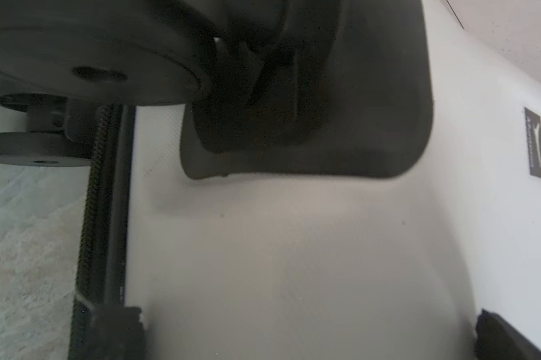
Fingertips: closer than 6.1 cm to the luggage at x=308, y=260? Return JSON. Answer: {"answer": true}
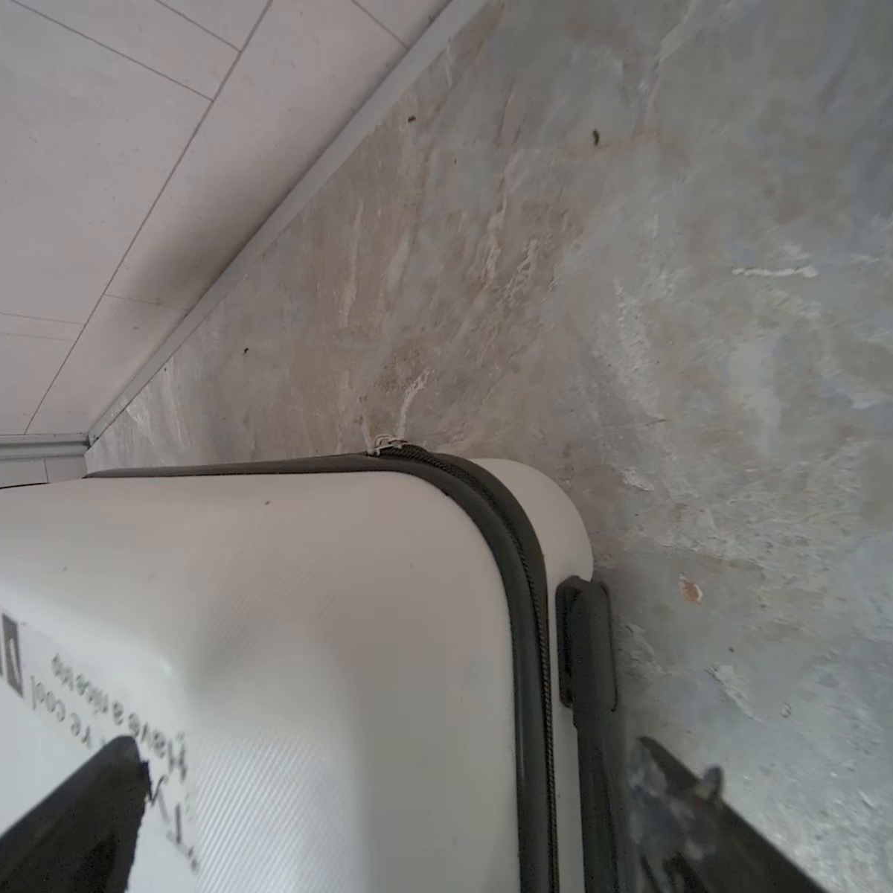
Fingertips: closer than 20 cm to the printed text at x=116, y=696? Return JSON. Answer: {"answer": true}
